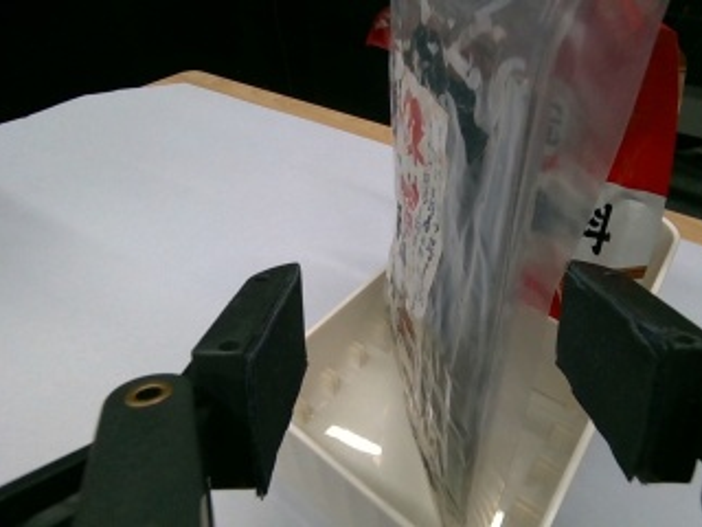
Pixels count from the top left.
Depth to point (698, 249), please. Answer: Approx. 381 millimetres.
Depth to point (209, 380), please. Answer: Approx. 70 millimetres.
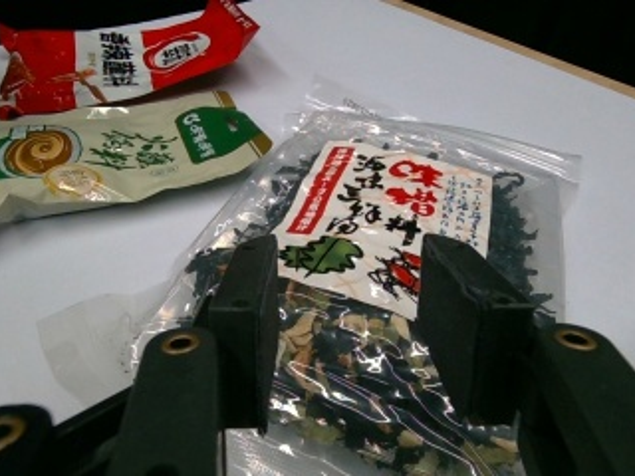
Depth to point (66, 340), please. Answer: Approx. 186 millimetres.
Depth to point (100, 82), please. Answer: Approx. 342 millimetres.
